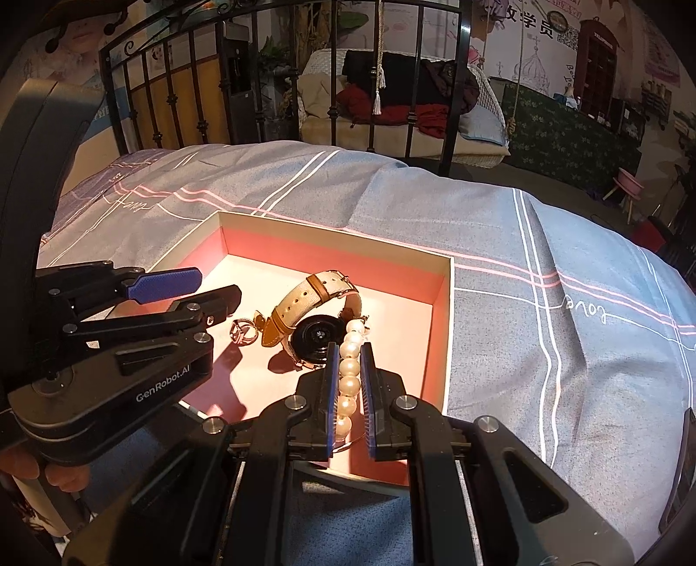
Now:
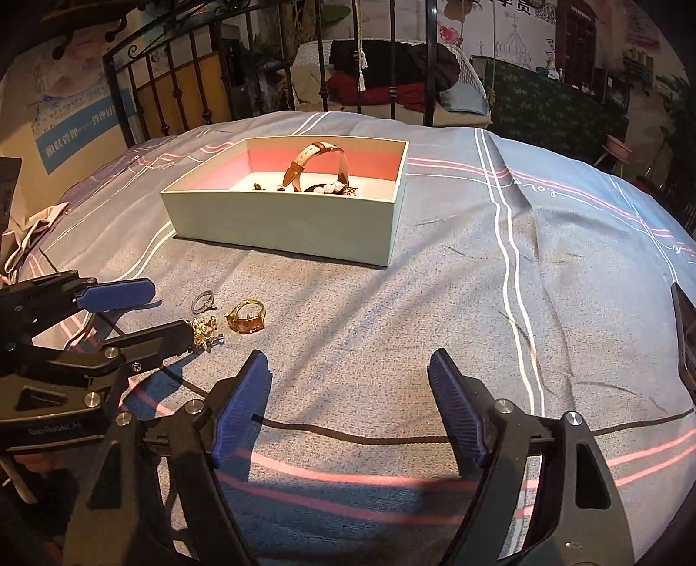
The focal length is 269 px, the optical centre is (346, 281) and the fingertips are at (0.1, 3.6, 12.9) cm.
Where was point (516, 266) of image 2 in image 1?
[552, 461]
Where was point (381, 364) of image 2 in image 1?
out of view
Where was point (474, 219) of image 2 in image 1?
[523, 400]
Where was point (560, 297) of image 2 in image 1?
[582, 490]
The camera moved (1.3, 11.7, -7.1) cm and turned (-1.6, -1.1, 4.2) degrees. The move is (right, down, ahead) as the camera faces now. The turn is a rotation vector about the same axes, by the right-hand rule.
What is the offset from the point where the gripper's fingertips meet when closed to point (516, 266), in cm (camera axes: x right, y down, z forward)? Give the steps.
In image 1: (552, 461)
Lens distortion: too large to triangulate
Estimated depth ≈ 17.3 cm
Right of the camera ≈ 12.8 cm
Down from the camera ≈ -1.1 cm
From the fingertips = (right, down, depth) - fingertips = (12.8, -1.1, 17.3) - (0.1, 3.6, 12.9) = (12.7, -4.7, 4.4) cm
Is that point where the fingertips would close? no
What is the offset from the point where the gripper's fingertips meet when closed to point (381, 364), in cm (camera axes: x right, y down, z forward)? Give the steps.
In image 1: out of view, so can't triangulate
Estimated depth ≈ 12.4 cm
Right of the camera ≈ 1.7 cm
Down from the camera ≈ 4.0 cm
From the fingertips = (right, down, depth) - fingertips = (1.7, 4.0, 12.4) - (0.1, 3.6, 12.9) = (1.6, 0.4, -0.5) cm
Is that point where the fingertips would close? yes
